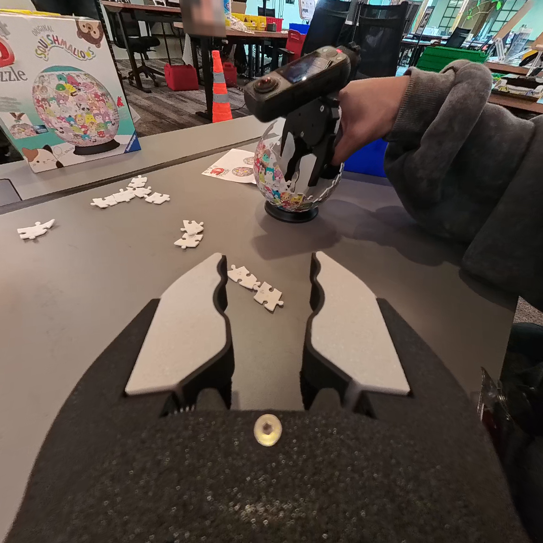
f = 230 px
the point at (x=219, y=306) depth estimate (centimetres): 10
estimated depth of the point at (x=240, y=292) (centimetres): 26
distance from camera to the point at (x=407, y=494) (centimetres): 4
